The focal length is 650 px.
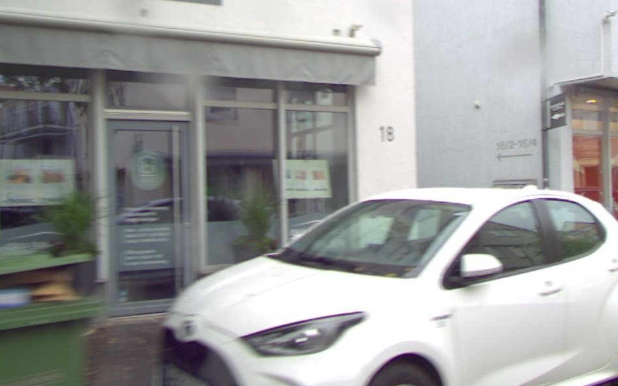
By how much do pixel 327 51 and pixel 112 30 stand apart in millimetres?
2672

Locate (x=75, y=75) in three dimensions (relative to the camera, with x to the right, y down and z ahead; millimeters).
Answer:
(-2811, -1358, 7612)

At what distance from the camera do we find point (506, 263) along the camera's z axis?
15.2 ft

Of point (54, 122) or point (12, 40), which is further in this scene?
point (54, 122)

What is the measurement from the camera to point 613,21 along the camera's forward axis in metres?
10.9

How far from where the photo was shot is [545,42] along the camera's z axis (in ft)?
38.3

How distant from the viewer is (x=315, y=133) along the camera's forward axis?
1113cm

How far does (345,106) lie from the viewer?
8611 millimetres

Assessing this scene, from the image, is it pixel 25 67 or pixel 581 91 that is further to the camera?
pixel 581 91

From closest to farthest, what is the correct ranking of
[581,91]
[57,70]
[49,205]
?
1. [49,205]
2. [57,70]
3. [581,91]

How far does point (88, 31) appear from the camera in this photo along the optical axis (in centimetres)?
671

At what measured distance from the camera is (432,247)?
386 cm

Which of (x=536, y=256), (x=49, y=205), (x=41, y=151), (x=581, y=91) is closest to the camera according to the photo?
(x=536, y=256)

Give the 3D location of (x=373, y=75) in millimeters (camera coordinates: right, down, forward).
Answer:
(806, -1461, 8439)

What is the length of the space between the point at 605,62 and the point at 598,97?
1.36 m

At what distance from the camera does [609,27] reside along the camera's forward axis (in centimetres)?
1091

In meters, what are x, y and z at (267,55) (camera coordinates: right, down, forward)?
(-0.51, -1.58, 7.71)

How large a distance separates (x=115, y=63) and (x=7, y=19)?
113 centimetres

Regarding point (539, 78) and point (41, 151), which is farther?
point (539, 78)

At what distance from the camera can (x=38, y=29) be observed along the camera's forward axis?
6.45 metres

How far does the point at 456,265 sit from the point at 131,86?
6069mm

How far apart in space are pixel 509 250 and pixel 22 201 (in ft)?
16.3

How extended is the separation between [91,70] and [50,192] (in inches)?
53.8
